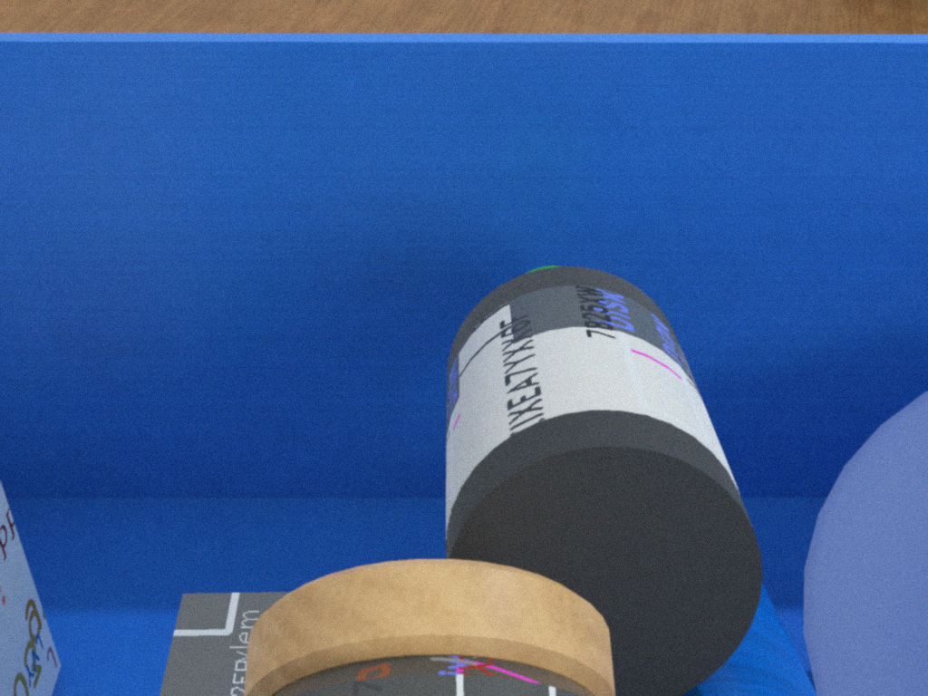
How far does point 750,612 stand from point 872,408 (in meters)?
0.210

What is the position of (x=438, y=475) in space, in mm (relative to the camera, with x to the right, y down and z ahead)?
(-9, 44, 463)

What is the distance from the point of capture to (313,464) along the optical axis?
46.0 centimetres

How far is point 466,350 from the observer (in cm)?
31.7

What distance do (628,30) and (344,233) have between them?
2255 millimetres

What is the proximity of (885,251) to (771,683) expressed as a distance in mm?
186

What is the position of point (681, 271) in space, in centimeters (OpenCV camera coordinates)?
(6.7, -2.4, 41.7)

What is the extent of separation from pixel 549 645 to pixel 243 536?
273 millimetres

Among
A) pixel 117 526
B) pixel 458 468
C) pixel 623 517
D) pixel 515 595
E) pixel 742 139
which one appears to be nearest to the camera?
pixel 515 595

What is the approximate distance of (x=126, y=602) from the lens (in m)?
0.427

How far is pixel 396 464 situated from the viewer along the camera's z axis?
46.0 cm

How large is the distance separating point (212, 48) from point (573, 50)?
10.1cm

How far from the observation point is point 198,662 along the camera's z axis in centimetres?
30.9

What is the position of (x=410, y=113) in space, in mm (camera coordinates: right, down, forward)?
(-15, -67, 386)

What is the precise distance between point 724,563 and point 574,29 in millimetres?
2407

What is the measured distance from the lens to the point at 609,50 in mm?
376

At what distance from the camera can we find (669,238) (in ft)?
1.346

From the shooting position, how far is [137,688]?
0.398m

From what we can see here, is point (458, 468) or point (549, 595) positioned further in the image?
point (458, 468)

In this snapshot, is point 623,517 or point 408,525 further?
point 408,525

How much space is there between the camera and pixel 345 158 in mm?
394

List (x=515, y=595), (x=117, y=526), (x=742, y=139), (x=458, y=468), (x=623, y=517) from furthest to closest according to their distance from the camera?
(x=117, y=526) → (x=742, y=139) → (x=458, y=468) → (x=623, y=517) → (x=515, y=595)
